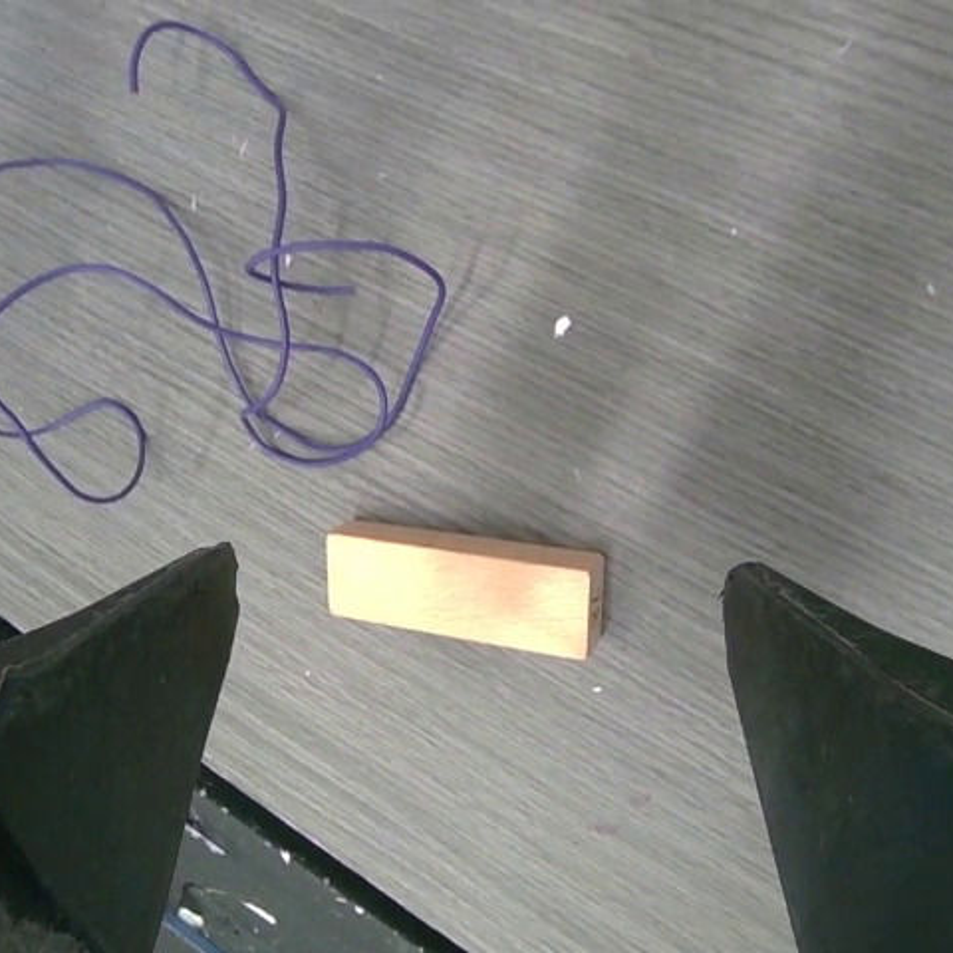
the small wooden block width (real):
1.1 inches
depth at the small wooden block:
8.9 inches
